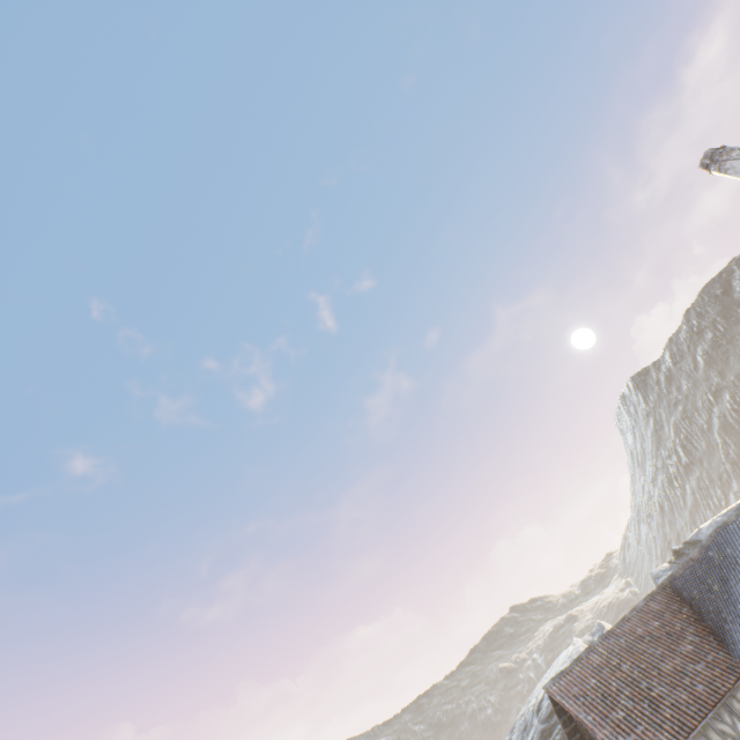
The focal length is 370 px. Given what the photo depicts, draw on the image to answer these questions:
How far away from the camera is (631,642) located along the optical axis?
15.4 meters

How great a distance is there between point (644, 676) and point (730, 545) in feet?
19.4

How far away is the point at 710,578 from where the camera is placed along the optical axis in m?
14.7

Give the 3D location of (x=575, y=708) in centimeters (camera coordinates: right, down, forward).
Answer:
(770, 1269, 1388)

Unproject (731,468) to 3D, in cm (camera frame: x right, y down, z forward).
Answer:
(7300, 1997, 7475)

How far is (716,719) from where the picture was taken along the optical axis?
39.5 ft

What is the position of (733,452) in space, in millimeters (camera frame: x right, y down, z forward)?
(73772, 16772, 75062)

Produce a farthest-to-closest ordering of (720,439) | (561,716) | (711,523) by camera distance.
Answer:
(720,439) > (711,523) > (561,716)

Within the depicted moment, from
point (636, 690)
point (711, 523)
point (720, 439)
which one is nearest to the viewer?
point (636, 690)

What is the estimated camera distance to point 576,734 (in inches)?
596

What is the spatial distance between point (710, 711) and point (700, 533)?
73.5ft

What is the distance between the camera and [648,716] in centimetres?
1264

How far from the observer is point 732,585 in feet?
44.4

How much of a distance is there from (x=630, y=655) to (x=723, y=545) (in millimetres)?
5704

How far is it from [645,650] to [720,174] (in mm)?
17529

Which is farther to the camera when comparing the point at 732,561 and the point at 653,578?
the point at 653,578

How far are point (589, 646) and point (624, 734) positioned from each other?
371 cm

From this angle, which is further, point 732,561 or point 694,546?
point 694,546

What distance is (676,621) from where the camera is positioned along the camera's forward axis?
50.8 ft

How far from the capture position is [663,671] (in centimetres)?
1383

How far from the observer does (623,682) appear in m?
14.0

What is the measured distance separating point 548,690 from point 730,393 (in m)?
95.6

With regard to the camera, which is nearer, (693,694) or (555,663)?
(693,694)
